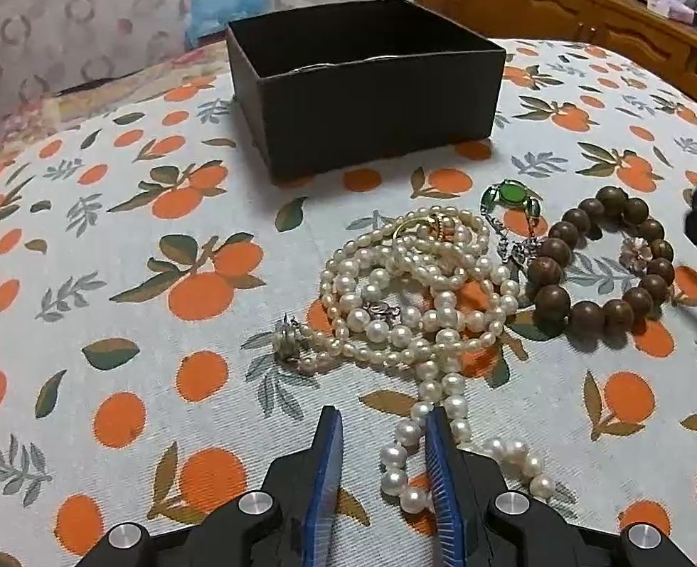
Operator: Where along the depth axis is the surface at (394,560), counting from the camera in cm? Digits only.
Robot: 10.1
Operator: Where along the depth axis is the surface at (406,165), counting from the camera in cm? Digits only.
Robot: 21.7
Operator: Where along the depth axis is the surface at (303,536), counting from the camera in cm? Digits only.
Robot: 7.1
